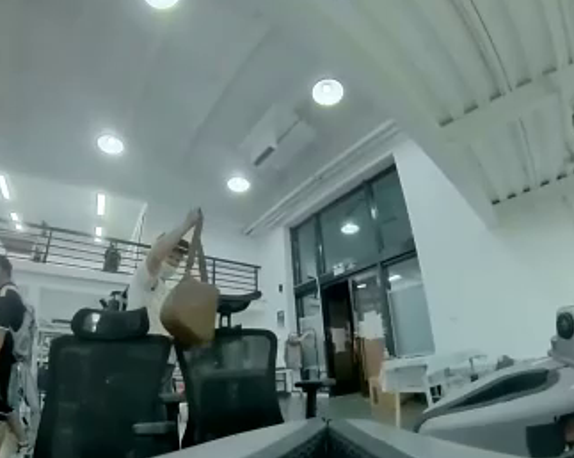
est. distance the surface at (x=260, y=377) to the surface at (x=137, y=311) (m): 0.65
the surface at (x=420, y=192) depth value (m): 4.25
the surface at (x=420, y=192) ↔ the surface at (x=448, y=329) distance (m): 2.30
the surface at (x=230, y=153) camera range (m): 6.16
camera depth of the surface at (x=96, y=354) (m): 0.91
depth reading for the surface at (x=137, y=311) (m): 1.08
